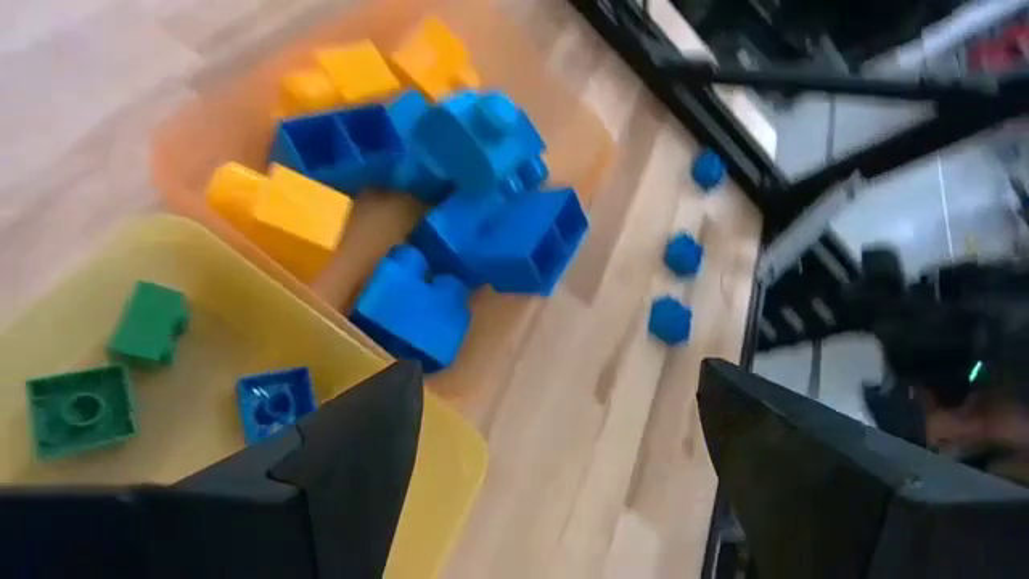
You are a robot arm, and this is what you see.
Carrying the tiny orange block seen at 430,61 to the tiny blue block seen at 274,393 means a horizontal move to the left in the frame.
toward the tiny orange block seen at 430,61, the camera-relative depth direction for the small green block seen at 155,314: farther
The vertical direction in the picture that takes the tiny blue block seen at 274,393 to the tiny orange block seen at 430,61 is up.
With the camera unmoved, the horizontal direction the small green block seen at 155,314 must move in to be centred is right.
